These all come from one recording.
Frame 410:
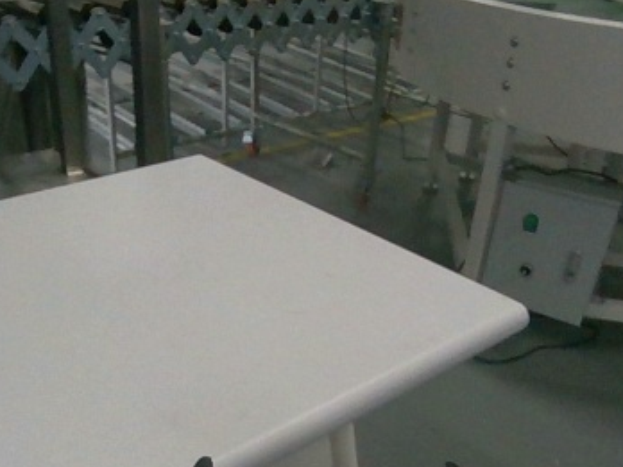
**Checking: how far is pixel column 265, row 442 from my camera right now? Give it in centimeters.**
44.2

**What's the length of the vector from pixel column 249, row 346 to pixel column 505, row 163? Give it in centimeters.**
130.7

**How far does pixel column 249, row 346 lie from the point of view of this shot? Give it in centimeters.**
54.3

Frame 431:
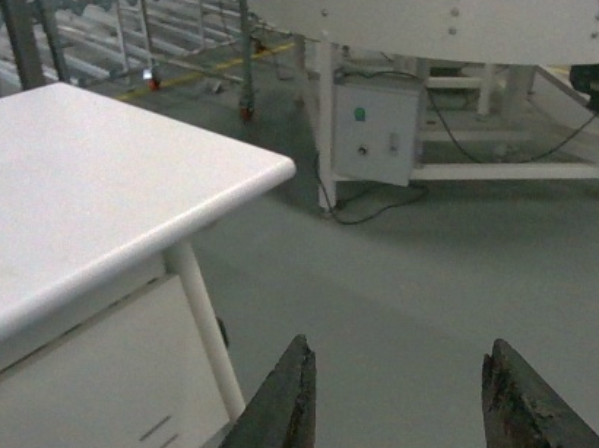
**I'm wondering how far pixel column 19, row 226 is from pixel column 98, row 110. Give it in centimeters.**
31.2

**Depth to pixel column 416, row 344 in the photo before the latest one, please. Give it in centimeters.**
55.6

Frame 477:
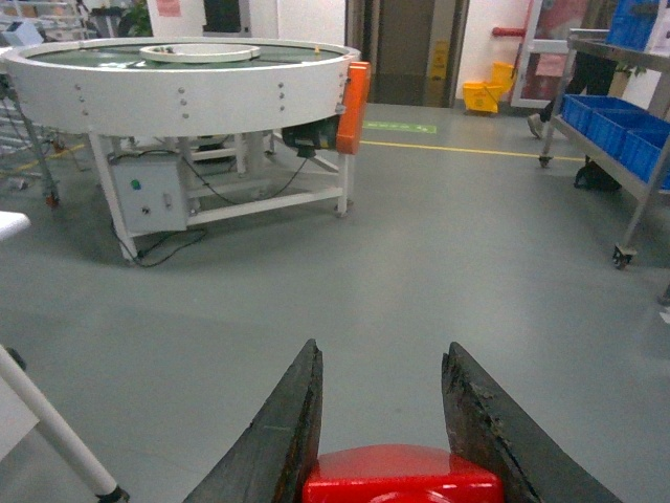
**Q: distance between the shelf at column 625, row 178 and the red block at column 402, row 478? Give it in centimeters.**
243.7

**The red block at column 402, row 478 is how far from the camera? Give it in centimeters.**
6.6

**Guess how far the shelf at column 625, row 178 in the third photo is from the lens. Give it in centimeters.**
202.3

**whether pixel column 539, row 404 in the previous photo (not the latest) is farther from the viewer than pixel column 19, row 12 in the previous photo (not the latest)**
no

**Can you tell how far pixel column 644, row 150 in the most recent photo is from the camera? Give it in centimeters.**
196.0

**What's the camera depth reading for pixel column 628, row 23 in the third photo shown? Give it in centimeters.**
243.9

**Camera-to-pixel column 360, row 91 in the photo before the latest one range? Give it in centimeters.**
176.3

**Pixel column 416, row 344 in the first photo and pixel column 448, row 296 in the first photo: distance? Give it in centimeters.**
8.8

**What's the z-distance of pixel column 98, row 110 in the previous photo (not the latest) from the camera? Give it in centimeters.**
85.9

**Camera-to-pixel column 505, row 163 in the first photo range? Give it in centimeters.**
173.1

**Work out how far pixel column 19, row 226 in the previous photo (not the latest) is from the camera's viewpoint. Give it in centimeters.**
59.4

